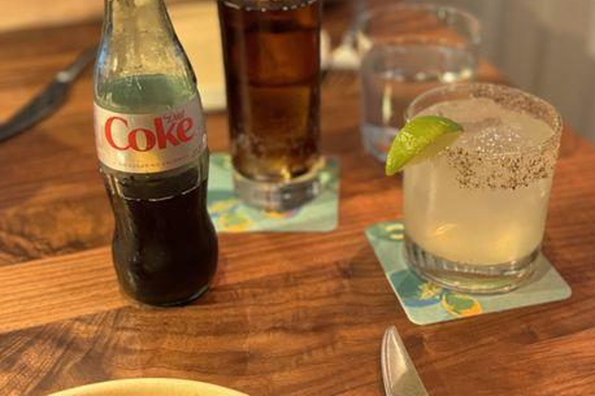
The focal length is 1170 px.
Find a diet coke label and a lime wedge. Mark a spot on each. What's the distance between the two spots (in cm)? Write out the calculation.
Diet coke label: at (150, 138), depth ≈ 58.0 cm
Lime wedge: at (417, 139), depth ≈ 59.8 cm
Offset in the image plane ≈ 13.4 cm
Depth offset = 59.8 - 58.0 = 1.8 cm
Total distance = √(offset in the image plane² + depth offset²) = √(13.4² + 1.8²) = 13.5 cm
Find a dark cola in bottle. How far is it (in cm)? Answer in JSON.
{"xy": [151, 135], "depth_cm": 58.0}
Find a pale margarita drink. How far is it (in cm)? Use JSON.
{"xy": [482, 187], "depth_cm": 60.9}
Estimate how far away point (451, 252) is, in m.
0.632
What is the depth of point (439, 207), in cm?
62.4
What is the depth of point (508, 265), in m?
0.632
